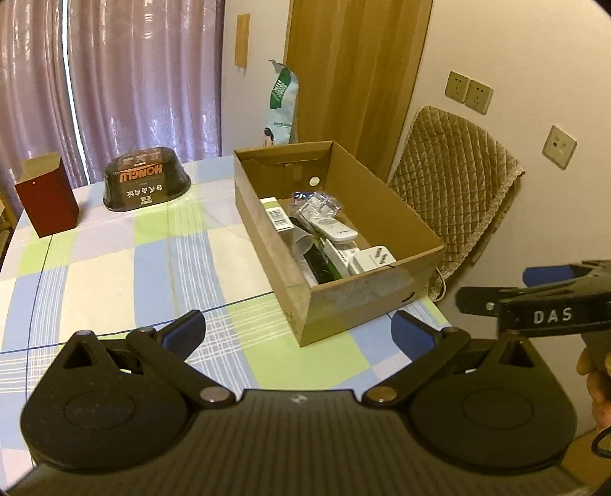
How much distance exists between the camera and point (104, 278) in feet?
1.310

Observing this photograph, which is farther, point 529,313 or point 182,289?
point 182,289

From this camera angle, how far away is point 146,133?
1.302 metres

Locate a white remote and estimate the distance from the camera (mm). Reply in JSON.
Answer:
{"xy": [336, 228], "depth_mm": 438}

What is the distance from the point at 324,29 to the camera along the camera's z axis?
594 millimetres

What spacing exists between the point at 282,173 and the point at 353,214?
0.163 m

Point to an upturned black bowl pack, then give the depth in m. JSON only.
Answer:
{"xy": [147, 183], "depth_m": 0.523}

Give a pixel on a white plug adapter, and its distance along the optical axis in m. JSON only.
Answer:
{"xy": [372, 260], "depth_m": 0.379}

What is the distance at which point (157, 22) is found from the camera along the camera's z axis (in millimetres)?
915

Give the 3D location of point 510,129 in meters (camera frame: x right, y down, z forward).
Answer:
(0.586, -0.319, 0.581)

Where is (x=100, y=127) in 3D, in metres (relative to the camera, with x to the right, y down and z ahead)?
(-1.041, -0.612, 1.133)

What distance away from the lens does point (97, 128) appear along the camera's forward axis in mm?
1128

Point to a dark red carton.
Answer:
(47, 198)

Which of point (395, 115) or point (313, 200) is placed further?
point (395, 115)

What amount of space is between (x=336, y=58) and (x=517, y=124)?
1.771 feet

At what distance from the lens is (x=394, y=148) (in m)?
1.014

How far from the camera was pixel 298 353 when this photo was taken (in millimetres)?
359

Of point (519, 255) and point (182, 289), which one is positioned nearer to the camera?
point (182, 289)

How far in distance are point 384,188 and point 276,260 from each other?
8.64 inches

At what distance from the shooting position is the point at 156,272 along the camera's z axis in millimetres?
428

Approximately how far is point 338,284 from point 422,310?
22.1 cm

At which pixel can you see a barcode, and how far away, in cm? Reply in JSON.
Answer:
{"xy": [276, 213], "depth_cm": 37.2}

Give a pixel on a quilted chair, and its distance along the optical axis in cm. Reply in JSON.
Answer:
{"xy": [454, 194], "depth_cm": 75.3}
